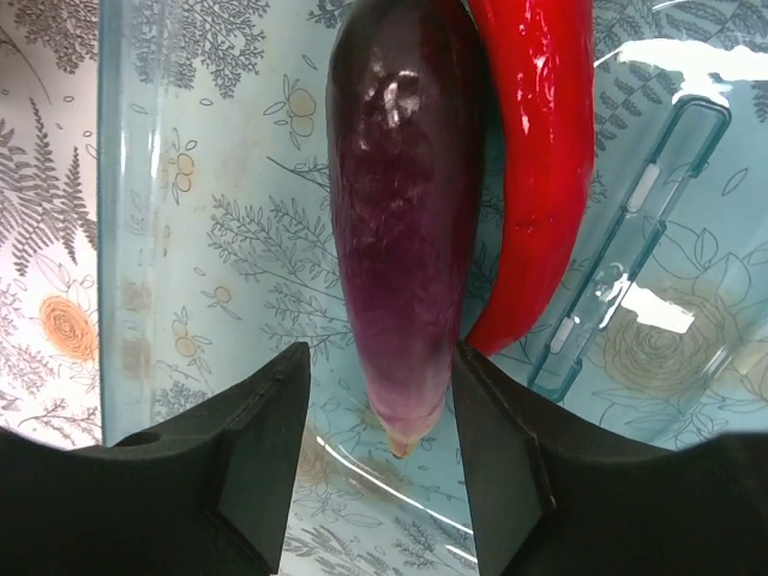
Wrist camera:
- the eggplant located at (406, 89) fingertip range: 7.8 cm
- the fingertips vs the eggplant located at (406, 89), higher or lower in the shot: lower
